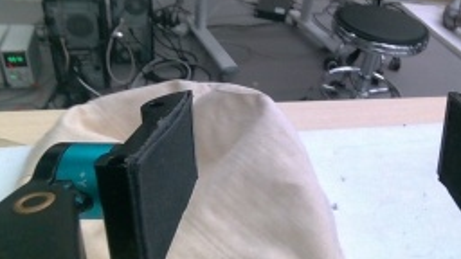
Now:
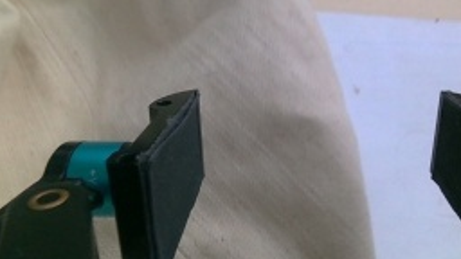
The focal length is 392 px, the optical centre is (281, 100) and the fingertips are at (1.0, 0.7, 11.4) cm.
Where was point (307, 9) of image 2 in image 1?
[290, 129]
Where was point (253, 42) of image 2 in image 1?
[262, 149]
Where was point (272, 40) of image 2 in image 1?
[272, 147]
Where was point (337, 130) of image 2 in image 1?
[309, 189]
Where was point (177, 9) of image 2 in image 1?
[221, 138]
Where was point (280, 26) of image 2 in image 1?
[275, 139]
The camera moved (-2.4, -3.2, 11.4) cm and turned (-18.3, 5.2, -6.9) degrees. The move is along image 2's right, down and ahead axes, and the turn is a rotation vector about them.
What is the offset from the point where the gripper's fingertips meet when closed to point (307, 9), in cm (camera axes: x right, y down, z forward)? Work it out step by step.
Match in image 1: (290, 129)
Lens distortion: small
With the camera's turn undone = (290, 129) rotated by (18.3, -5.2, 6.9) degrees = (258, 1)
Shift in x = 258 − 307 = -49 px
Pixels from centre = 258 − 281 = -23 px
Depth = (focal length × move right − pixels from centre × move ahead) / shift = (392 × (-2.4) − (-23) × 11.4) / (-49) = (-940.8 − (-262.2)) / (-49) = -678.6 / (-49) = 13.8 cm
Right of the camera = (x − centre x) × depth / focal length = (307 − 281) × 13.8 / 392 = 0.9 cm
Down from the camera = (y − centre y) × depth / focal length = (9 − 100) × 13.8 / 392 = -3.2 cm
From the fingertips = (right, down, depth) − fingertips = (0.9, -3.2, 13.8) − (1.0, 0.7, 11.4) = (-0.1, -3.9, 2.4) cm
If I closed now, would that point be between the fingertips? no
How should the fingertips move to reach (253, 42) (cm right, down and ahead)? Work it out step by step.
Match in image 1: (262, 149)
Lens distortion: small
With the camera's turn undone = (262, 149) rotated by (18.3, -5.2, 6.9) degrees = (227, 18)
Shift in x = 227 − 253 = -26 px
Pixels from centre = 227 − 281 = -54 px
Depth = (focal length × move right − pixels from centre × move ahead) / shift = (392 × (-2.4) − (-54) × 11.4) / (-26) = (-940.8 − (-615.6)) / (-26) = -325.2 / (-26) = 12.5 cm
Right of the camera = (x − centre x) × depth / focal length = (253 − 281) × 12.5 / 392 = -0.9 cm
Down from the camera = (y − centre y) × depth / focal length = (42 − 100) × 12.5 / 392 = -1.8 cm
From the fingertips = (right, down, depth) − fingertips = (-0.9, -1.8, 12.5) − (1.0, 0.7, 11.4) = (-1.9, -2.5, 1.1) cm
If I closed now, would that point be between the fingertips? no
